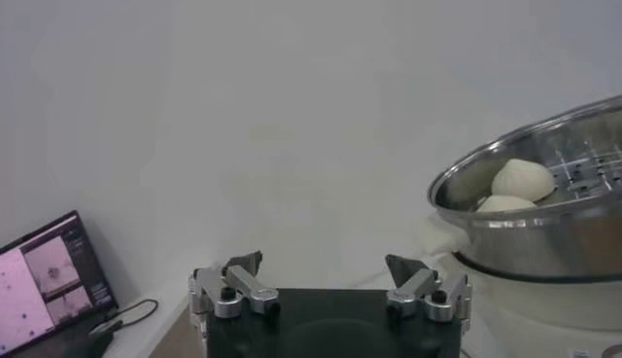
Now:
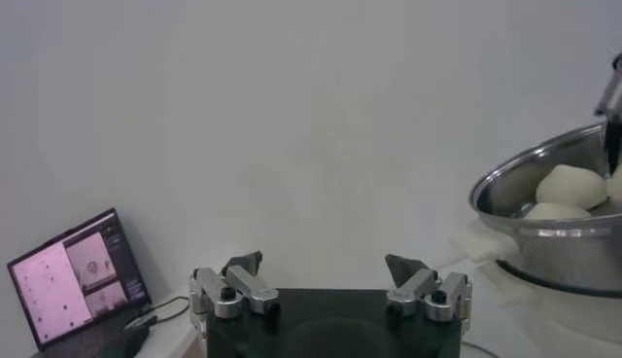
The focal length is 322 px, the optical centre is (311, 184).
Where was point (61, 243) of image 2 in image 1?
[18, 249]
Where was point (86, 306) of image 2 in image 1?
[48, 314]
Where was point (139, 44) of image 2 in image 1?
[98, 39]
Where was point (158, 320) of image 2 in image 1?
[123, 325]
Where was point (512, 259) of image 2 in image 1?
[465, 251]
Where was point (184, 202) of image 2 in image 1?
[150, 203]
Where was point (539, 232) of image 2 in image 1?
[489, 223]
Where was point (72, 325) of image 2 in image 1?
[32, 334]
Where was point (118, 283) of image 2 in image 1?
[81, 288]
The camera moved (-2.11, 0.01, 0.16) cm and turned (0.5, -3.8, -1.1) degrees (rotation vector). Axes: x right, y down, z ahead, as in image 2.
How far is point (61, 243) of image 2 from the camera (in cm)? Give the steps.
Match in image 1: (18, 249)
Lens distortion: small
With the camera's turn undone = (18, 249) rotated by (-0.5, 3.8, 1.1) degrees = (53, 243)
Shift in x = 53 - 61 = -8 px, too small to triangulate
Depth ≈ 81.5 cm
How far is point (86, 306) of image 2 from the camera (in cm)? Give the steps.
Match in image 1: (48, 314)
Lens distortion: small
With the camera's turn undone = (48, 314) rotated by (-0.5, 3.8, 1.1) degrees = (79, 306)
Shift in x = 79 - 86 = -7 px, too small to triangulate
Depth ≈ 80.8 cm
